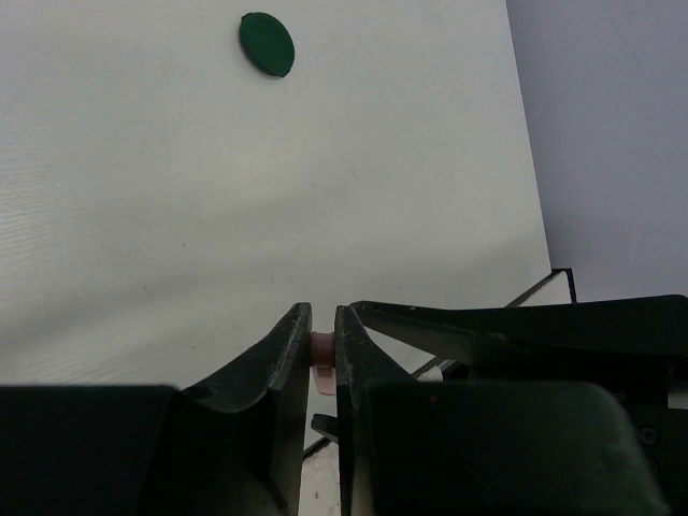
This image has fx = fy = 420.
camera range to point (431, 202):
49 cm
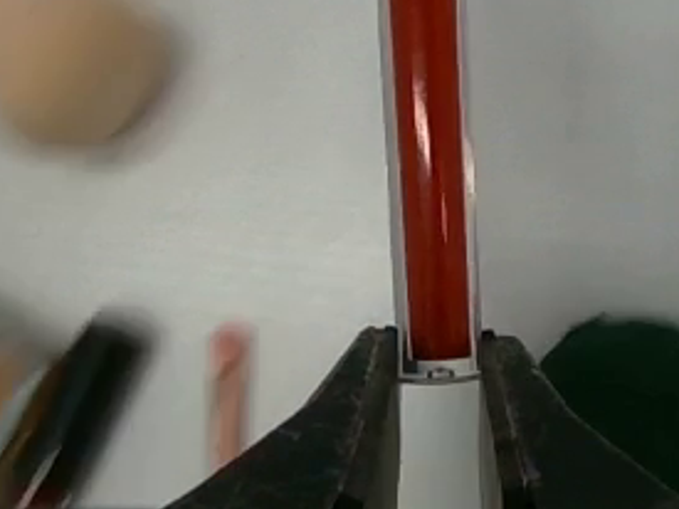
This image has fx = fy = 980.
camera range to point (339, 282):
22 cm
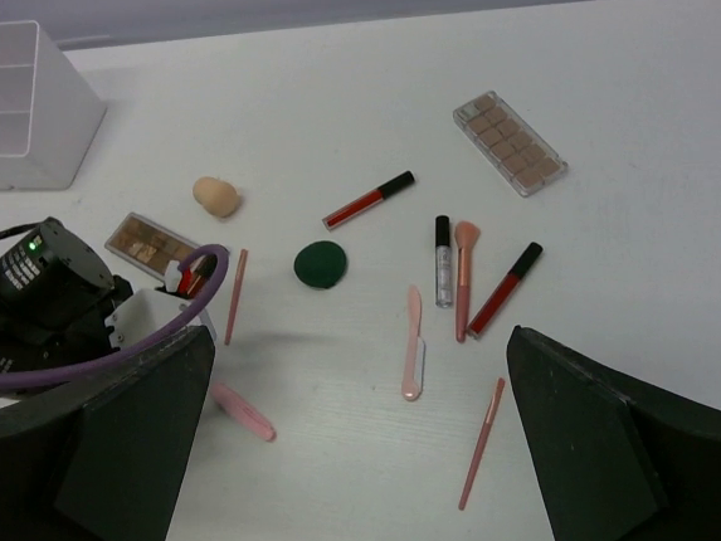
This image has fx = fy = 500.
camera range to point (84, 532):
8 cm
